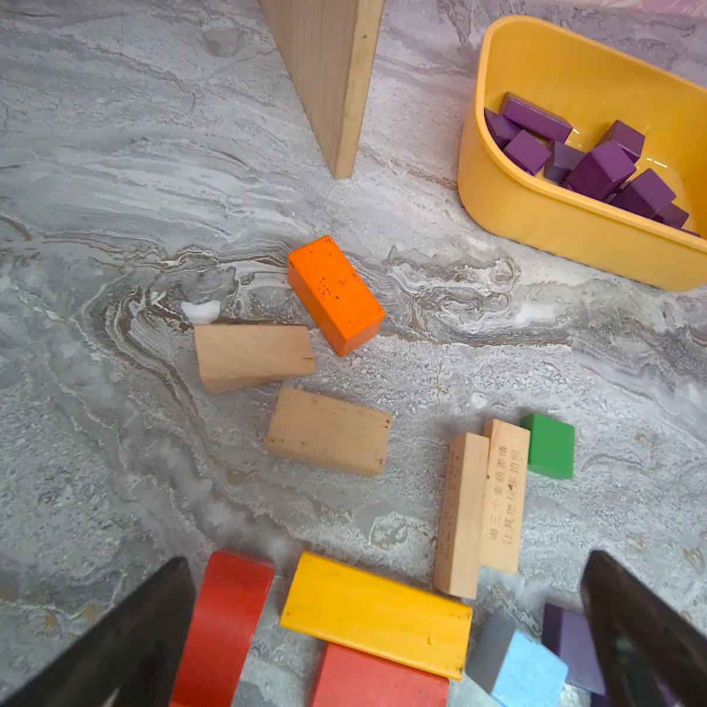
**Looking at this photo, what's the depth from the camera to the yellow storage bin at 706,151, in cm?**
35.1 cm

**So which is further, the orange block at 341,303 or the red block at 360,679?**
the orange block

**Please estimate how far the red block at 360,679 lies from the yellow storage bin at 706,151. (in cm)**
45.5 cm

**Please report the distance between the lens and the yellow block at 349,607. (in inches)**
7.3 in

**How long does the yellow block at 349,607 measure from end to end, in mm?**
89 mm

